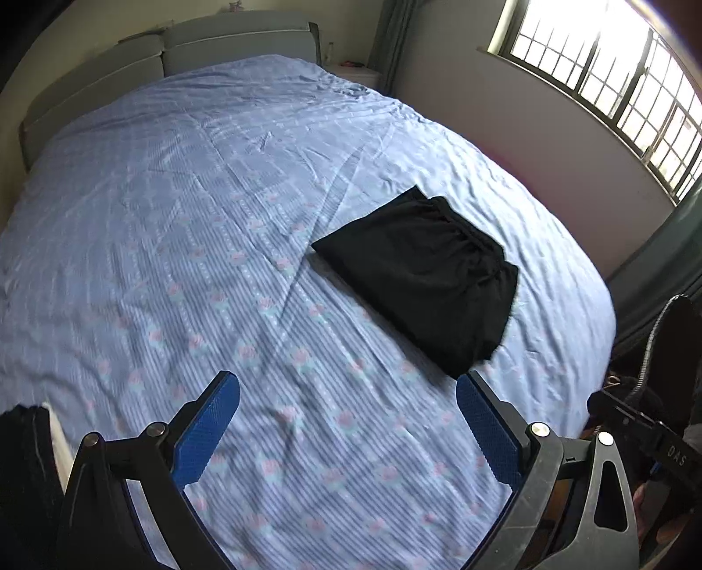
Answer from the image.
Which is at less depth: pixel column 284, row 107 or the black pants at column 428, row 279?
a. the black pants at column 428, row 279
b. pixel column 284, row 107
a
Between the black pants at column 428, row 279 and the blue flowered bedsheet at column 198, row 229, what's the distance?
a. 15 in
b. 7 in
a
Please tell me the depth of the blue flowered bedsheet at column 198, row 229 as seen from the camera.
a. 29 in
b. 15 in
b
